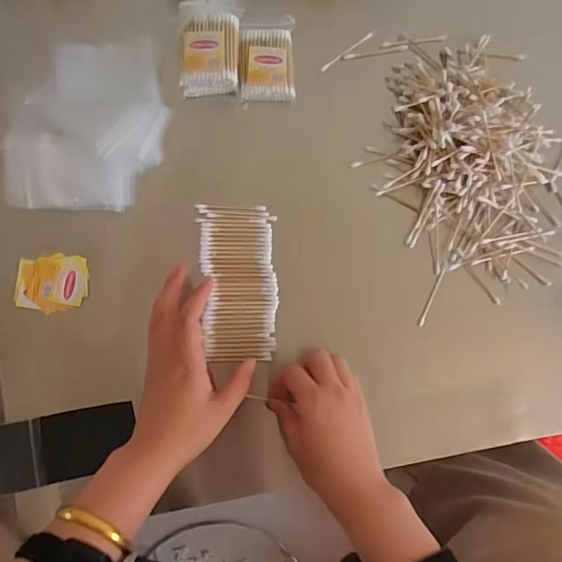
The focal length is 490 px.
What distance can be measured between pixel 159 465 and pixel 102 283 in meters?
0.19

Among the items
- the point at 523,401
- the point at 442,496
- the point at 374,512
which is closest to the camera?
the point at 374,512

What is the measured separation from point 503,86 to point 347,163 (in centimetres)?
17.6

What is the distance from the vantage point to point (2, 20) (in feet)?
1.67

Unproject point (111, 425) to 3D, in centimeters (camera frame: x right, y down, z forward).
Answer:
(-16.3, 13.9, 46.0)

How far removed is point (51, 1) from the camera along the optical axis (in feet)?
1.75

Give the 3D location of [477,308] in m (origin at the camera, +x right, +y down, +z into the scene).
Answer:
(0.199, 0.028, 0.511)

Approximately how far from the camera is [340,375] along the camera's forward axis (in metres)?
0.44

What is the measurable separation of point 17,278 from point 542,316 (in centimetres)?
52.6

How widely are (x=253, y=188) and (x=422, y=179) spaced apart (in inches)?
6.75

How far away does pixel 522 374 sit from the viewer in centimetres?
50.4

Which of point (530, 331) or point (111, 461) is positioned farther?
point (530, 331)

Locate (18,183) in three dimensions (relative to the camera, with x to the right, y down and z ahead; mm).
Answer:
(-257, -95, 472)

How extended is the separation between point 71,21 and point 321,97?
283mm

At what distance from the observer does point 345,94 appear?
1.737 ft

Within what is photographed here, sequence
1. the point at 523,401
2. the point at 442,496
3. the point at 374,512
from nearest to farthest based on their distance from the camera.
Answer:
the point at 374,512
the point at 523,401
the point at 442,496

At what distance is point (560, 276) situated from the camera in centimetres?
51.6

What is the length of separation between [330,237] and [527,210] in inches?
8.12

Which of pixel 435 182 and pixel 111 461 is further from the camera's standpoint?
pixel 435 182

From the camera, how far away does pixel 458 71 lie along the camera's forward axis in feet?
1.70

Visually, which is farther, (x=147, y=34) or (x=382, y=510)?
(x=147, y=34)

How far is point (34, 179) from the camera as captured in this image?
475 millimetres

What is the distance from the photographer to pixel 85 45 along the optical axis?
0.52 m
